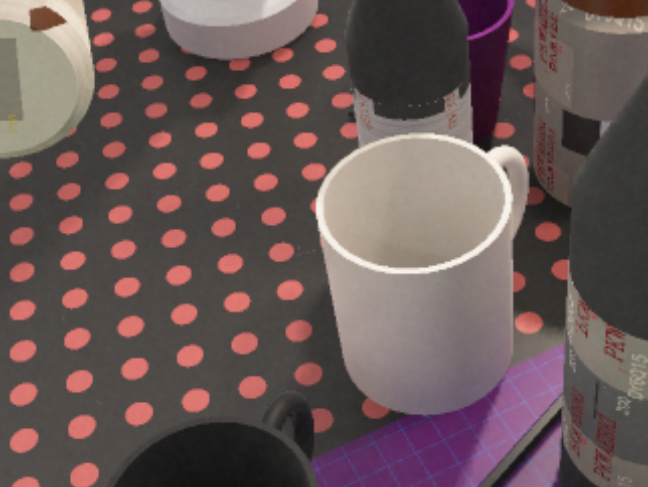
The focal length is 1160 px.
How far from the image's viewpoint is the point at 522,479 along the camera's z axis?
0.541 metres

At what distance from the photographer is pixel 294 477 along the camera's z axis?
0.481 metres

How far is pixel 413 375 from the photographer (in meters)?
0.549

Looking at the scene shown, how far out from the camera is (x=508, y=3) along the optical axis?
25.58 inches

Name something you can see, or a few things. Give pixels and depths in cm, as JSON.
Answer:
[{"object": "mug", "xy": [433, 312], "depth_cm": 51.4}]

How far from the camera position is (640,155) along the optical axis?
36.7 centimetres

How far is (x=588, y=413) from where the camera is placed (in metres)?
0.459

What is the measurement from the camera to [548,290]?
2.023ft

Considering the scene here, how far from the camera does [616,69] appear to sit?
56.4 cm
